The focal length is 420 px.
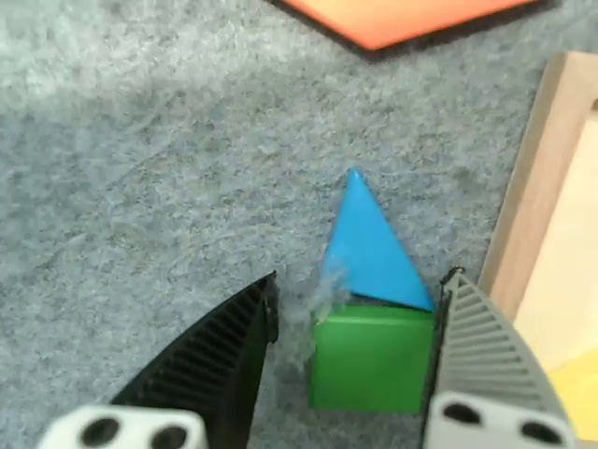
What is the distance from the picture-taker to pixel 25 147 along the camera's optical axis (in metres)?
0.117

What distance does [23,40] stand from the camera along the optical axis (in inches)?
4.24

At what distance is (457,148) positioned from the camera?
0.373 feet

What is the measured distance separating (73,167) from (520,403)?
0.399 ft

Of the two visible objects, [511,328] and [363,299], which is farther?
[363,299]

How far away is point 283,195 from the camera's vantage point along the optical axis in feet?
0.393

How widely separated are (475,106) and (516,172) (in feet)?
0.068

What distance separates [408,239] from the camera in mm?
123

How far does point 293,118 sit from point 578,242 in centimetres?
8.7

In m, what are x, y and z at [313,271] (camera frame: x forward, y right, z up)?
(0.127, 0.005, -0.014)

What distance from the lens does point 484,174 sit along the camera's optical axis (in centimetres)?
11.6

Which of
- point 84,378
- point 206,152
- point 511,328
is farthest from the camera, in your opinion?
point 84,378

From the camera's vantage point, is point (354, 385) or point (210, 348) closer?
point (210, 348)

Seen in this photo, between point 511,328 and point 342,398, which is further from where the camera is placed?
point 342,398

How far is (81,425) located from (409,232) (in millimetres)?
91

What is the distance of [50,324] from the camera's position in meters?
0.136

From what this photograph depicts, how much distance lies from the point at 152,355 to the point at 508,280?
0.111 meters

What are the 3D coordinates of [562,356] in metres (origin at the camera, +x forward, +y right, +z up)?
(0.131, 0.082, -0.041)

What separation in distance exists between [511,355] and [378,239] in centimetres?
4.2

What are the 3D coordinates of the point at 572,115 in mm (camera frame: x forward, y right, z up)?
(102, 66, 26)

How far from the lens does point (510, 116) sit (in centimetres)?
11.1

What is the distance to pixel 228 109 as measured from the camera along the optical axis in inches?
4.42

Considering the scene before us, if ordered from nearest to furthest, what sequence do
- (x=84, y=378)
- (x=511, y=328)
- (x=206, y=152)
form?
(x=511, y=328) < (x=206, y=152) < (x=84, y=378)
